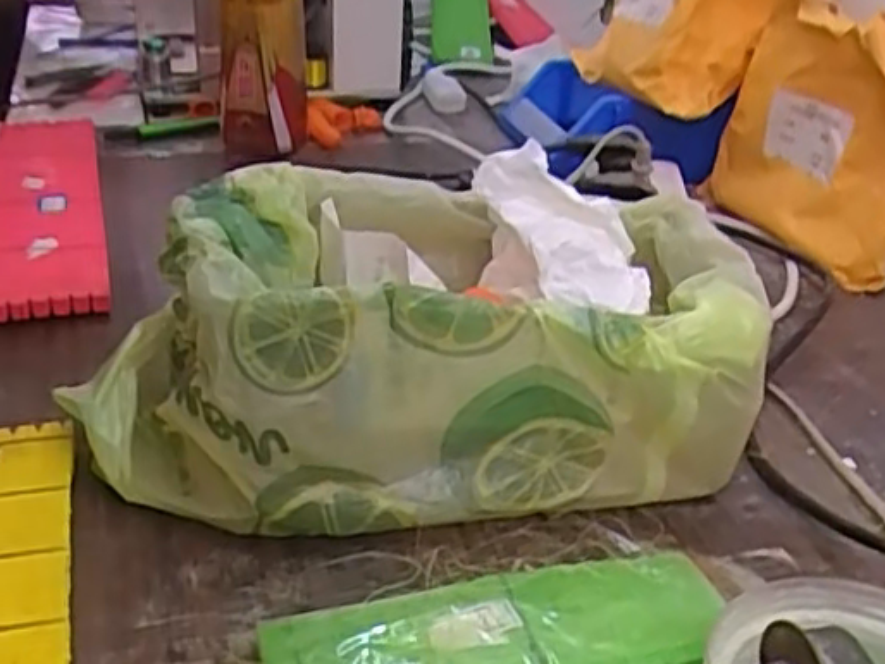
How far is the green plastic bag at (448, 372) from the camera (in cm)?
47.2
